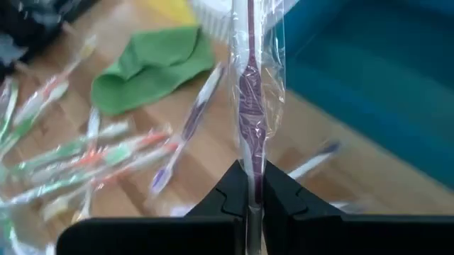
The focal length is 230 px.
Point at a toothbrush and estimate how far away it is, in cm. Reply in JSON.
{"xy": [163, 176], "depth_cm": 25.5}
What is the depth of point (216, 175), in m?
0.254
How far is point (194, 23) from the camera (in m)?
0.342
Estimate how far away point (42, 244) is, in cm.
26.4
